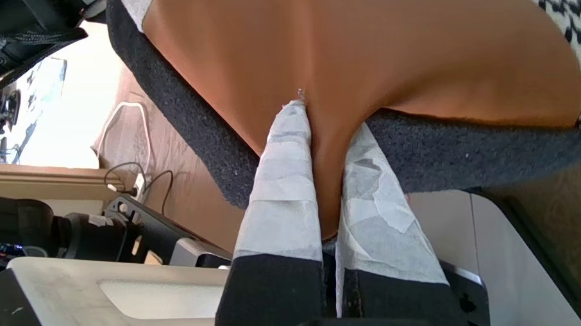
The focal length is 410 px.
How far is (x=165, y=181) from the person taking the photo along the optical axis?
150.8cm

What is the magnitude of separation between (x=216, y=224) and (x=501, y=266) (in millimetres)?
921

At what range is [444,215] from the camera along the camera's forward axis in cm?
55.9

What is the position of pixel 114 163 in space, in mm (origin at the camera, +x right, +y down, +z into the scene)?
(-786, 0, 1824)

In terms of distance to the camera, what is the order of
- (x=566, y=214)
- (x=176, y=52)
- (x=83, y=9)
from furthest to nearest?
1. (x=566, y=214)
2. (x=83, y=9)
3. (x=176, y=52)

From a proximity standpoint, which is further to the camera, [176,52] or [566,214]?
[566,214]

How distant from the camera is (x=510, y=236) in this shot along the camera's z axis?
19.46 inches

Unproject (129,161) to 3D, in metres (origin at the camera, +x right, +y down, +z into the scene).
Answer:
(-0.674, -0.006, 1.715)

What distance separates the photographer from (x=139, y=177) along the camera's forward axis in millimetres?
1607

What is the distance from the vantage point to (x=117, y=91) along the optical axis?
1832 mm

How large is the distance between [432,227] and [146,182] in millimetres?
1267

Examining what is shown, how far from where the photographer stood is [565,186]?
0.67 meters

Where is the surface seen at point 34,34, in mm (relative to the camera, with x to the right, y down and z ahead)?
(-231, -116, 360)

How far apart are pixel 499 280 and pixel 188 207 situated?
1.07 m

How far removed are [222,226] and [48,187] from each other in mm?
720

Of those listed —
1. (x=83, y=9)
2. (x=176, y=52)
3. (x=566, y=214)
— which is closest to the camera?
(x=176, y=52)

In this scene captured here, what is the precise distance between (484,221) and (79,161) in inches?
82.33

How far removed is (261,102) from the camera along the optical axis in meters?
0.17

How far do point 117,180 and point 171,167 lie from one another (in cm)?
38.6

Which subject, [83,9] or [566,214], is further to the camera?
[566,214]

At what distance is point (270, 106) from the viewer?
0.550 ft

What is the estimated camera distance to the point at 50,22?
1.165 feet

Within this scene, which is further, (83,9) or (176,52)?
(83,9)
